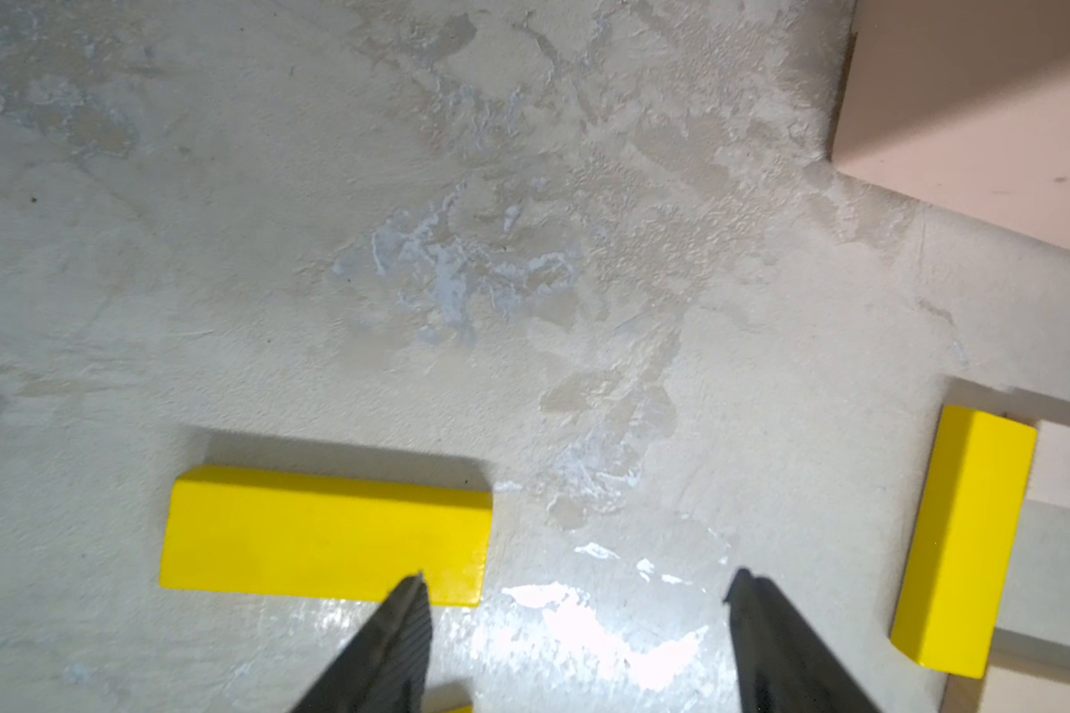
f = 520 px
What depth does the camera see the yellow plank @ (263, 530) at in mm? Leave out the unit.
151

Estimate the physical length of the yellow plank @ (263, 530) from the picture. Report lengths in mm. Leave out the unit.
90

